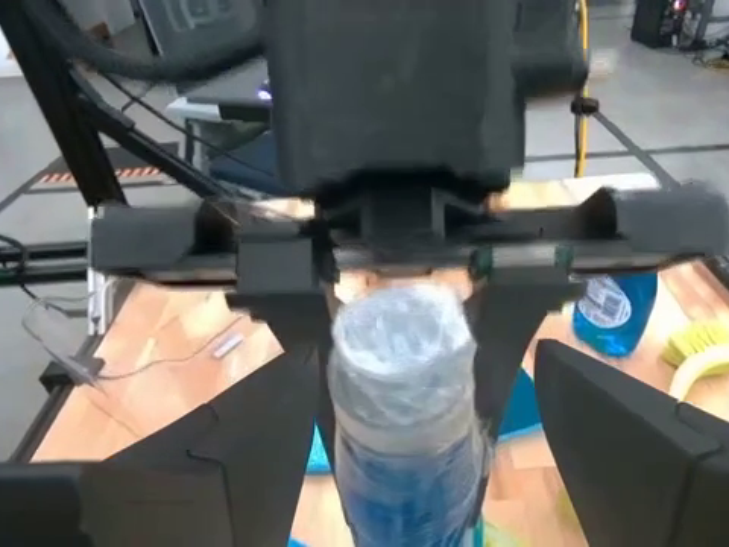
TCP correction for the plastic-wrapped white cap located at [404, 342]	Left by 7 millimetres, up by 10 millimetres
